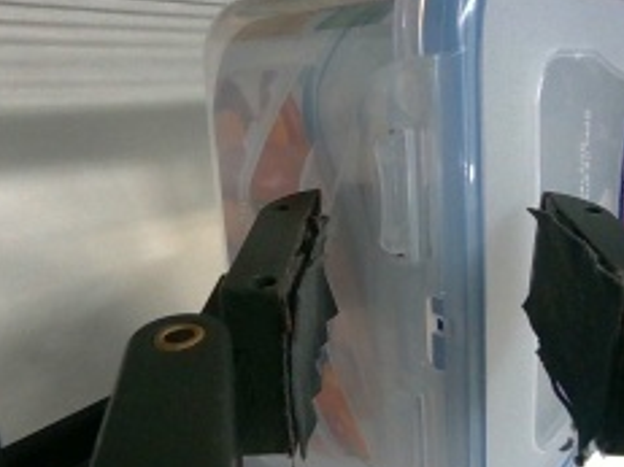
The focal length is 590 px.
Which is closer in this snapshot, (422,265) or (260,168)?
(422,265)

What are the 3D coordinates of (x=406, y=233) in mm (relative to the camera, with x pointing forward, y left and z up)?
(94, -15, 0)

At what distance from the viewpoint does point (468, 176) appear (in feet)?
0.28

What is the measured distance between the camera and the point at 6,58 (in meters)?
0.18

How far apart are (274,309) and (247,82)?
0.07m

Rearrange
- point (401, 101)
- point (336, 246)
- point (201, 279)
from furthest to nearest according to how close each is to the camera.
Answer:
1. point (201, 279)
2. point (336, 246)
3. point (401, 101)

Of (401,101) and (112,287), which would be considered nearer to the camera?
(401,101)

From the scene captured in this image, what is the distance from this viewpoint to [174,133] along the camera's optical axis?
0.627ft

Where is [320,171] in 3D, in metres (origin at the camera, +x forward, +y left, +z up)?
(0.111, -0.002, 0.012)

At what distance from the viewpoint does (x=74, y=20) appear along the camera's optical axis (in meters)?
0.20

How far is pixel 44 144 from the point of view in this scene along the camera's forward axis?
16.4cm

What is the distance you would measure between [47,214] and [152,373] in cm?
10.1

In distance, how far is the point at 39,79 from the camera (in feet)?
0.58

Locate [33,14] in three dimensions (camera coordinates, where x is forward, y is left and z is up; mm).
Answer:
(192, 86, 69)

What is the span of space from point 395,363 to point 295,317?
1.17 inches

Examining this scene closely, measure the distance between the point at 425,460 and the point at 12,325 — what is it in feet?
0.30

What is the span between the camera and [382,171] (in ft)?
0.31

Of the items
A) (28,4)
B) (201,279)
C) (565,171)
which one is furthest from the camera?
(28,4)

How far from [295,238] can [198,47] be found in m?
0.16

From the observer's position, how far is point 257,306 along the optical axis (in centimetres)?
7.5

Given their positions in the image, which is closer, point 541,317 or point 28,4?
point 541,317

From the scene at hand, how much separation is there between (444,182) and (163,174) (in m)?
0.11

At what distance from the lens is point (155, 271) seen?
15.7 cm
